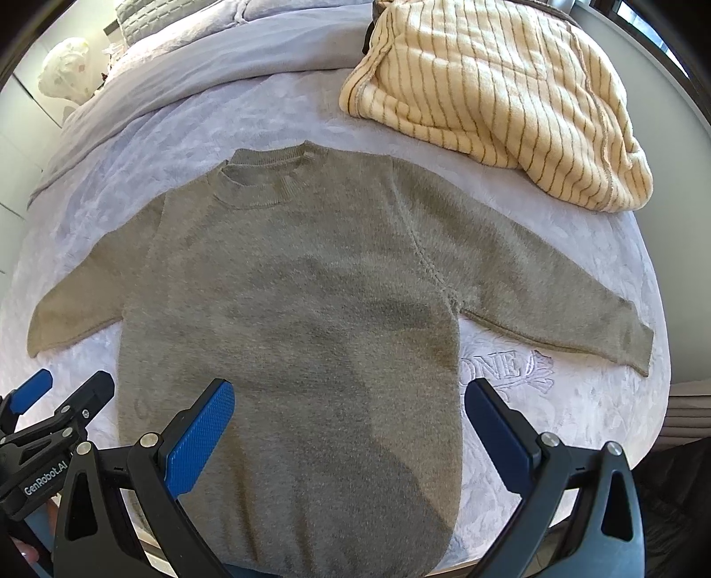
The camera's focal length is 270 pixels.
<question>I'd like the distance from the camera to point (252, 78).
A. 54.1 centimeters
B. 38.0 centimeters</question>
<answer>B. 38.0 centimeters</answer>
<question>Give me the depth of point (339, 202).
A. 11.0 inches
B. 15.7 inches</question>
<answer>A. 11.0 inches</answer>
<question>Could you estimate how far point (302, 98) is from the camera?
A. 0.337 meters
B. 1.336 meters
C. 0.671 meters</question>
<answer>A. 0.337 meters</answer>
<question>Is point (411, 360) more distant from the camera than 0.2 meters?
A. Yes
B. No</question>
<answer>A. Yes</answer>
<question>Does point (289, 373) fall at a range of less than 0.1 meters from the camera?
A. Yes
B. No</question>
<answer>B. No</answer>
